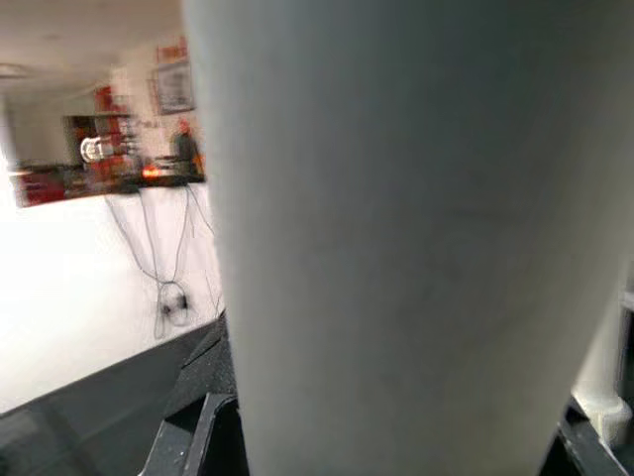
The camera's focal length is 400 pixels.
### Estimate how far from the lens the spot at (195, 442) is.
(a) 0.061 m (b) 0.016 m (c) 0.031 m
(a)

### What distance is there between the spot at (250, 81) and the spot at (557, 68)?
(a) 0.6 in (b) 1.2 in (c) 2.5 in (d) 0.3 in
(b)

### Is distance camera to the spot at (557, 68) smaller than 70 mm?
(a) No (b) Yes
(b)

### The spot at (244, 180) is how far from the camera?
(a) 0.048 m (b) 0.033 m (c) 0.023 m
(a)

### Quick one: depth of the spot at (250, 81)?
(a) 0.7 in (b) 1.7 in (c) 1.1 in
(b)

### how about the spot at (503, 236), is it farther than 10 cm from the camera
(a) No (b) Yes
(a)

